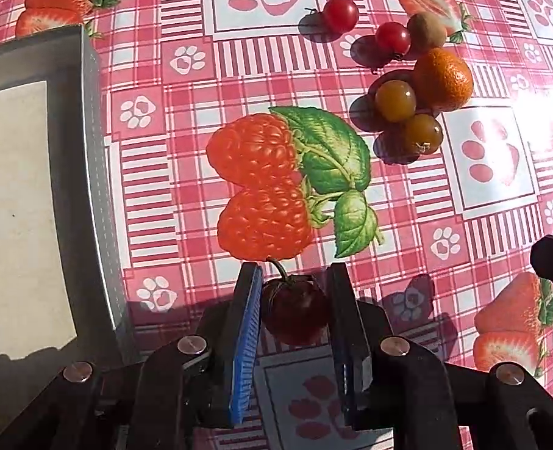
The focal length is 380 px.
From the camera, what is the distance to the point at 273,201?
19.3 centimetres

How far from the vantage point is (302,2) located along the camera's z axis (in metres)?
0.20

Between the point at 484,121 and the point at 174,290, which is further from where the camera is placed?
the point at 484,121

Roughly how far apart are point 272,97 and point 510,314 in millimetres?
198

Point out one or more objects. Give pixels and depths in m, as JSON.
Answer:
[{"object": "grey tray", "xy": [89, 101], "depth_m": 0.160}, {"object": "red cherry tomato", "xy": [296, 311], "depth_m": 0.114}]

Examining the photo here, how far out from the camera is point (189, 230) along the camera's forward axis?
0.612ft

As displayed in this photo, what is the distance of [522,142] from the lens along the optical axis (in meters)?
0.22

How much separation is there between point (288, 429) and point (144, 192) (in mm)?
147

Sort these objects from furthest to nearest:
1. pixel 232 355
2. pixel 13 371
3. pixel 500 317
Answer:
pixel 500 317 > pixel 13 371 > pixel 232 355

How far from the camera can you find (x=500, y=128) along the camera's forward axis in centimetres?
21.2

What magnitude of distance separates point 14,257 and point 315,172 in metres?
0.17

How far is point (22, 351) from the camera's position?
0.547 ft

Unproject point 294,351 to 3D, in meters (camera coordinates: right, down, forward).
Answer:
(0.009, 0.066, 0.188)

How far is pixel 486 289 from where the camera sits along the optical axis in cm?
20.3

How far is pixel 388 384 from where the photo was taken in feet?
0.24

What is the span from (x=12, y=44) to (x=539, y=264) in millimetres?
283

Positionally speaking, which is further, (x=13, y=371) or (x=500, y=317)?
(x=500, y=317)

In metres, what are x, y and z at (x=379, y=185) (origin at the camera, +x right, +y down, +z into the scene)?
(0.056, -0.021, 0.201)
